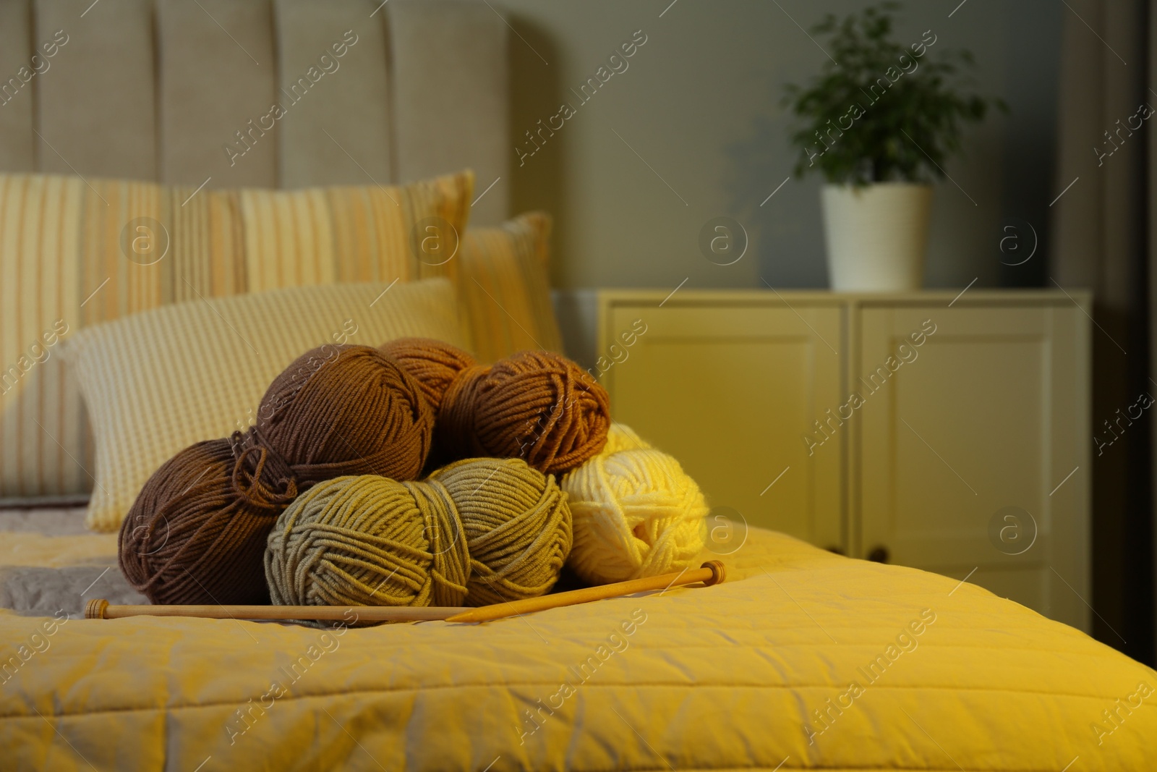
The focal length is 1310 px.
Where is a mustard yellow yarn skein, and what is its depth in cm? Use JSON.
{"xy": [422, 540], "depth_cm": 92.0}
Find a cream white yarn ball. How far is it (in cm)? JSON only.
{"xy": [633, 511], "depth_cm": 97.5}
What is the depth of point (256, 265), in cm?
145.7
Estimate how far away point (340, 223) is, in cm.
150.4
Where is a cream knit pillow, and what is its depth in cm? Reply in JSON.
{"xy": [220, 366], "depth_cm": 123.4}
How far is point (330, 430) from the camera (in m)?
0.967
